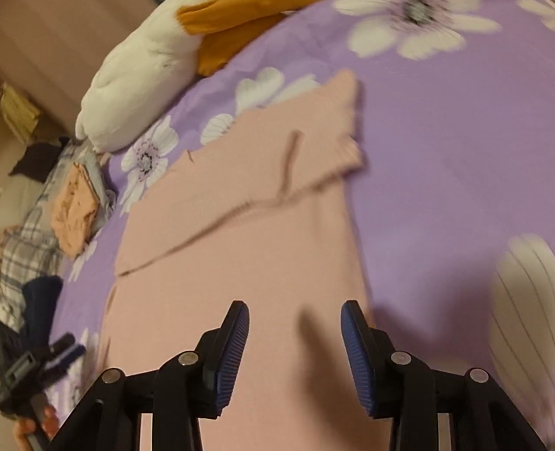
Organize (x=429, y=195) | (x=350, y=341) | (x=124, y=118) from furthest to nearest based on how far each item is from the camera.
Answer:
(x=124, y=118), (x=429, y=195), (x=350, y=341)

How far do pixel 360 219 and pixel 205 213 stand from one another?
0.172 metres

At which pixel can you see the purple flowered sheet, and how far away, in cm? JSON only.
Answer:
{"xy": [452, 123], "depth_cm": 16.9}

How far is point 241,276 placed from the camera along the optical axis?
0.680ft

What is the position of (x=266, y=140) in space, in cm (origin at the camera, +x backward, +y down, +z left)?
(-29.6, -9.6, 1.3)

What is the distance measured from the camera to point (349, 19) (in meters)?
0.304

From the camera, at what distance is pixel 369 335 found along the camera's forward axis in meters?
0.086

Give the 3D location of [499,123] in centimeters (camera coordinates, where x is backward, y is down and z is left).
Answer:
(-14.2, -8.1, -16.4)

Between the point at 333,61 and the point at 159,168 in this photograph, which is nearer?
the point at 333,61

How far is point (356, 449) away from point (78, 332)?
543 millimetres

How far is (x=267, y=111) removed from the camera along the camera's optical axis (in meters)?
0.345

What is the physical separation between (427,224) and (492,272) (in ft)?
0.166

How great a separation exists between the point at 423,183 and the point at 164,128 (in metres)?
0.495

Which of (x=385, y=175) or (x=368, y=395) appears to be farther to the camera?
(x=385, y=175)

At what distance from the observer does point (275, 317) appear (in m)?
0.169

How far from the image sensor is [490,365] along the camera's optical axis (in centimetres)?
8.6

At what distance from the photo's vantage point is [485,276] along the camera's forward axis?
109 millimetres

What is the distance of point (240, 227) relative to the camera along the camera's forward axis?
0.240 metres
